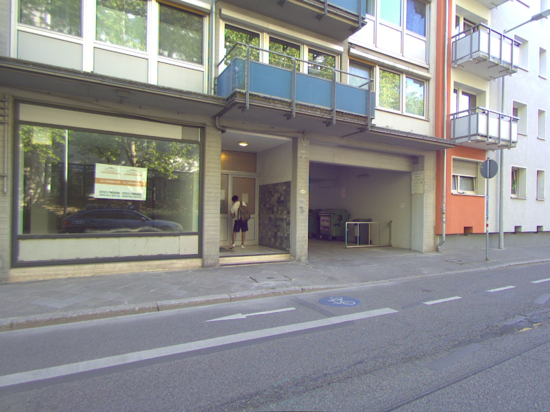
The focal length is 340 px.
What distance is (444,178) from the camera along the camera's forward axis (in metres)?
12.1

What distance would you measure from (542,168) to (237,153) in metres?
14.6

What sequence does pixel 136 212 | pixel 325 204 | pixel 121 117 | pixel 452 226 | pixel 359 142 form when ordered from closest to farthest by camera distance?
pixel 121 117, pixel 359 142, pixel 452 226, pixel 325 204, pixel 136 212

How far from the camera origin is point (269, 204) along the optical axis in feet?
36.2

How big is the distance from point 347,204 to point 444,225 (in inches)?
185

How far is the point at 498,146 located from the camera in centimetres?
1300

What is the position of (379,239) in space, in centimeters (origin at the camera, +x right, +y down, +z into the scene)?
(437, 134, 1385)

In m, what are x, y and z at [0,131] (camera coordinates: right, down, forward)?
(-5.04, -1.32, 6.56)

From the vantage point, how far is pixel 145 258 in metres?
7.72

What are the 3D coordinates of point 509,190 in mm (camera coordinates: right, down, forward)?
(10768, -678, 14924)

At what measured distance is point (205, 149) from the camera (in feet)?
27.0

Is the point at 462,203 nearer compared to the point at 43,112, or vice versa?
the point at 43,112

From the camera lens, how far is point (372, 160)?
37.5 feet

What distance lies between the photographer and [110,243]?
7.47 m

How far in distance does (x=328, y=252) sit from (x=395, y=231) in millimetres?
4065

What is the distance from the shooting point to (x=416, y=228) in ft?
39.3

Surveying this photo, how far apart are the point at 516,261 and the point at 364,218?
5.55 meters

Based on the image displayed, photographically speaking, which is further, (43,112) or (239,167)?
(239,167)

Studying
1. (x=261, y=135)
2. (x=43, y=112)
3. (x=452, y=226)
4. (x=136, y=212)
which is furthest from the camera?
(x=136, y=212)

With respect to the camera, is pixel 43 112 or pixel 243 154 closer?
pixel 43 112

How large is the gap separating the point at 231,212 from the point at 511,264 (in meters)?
8.69

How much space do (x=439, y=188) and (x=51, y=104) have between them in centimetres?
1153

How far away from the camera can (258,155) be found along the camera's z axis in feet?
38.0
